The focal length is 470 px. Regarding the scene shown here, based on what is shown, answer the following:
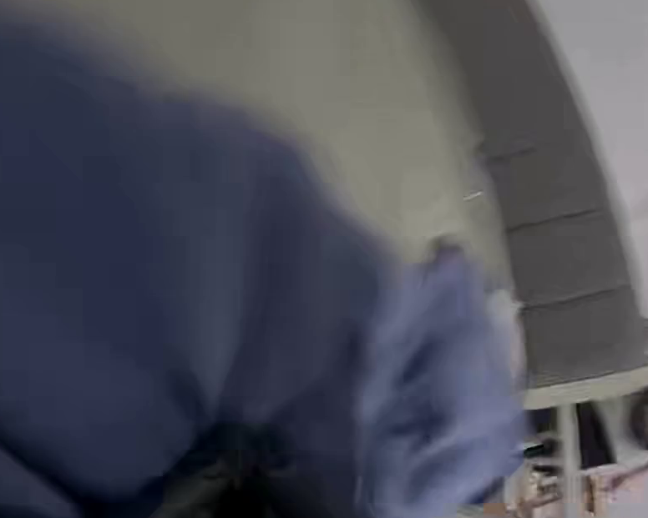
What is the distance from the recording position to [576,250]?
0.890m

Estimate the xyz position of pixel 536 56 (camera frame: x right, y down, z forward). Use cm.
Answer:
(51.4, -46.2, 98.8)

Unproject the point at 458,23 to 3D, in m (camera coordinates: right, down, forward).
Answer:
(0.352, -0.576, 1.067)

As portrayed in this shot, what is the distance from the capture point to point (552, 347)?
868 millimetres

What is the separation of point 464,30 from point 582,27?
3.095 feet

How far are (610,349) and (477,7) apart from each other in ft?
2.778

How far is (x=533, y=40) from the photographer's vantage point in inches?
39.29

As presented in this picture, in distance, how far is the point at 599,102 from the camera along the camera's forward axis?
2138 millimetres

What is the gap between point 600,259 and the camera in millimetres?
872

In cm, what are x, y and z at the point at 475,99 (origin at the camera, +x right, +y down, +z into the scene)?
(35.4, -35.5, 101.5)

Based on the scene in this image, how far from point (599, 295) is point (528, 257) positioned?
0.168 metres

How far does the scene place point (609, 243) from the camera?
87.2 cm

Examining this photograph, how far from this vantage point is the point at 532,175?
3.102 feet

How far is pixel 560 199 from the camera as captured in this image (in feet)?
3.012

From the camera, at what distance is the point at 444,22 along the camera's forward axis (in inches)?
42.43
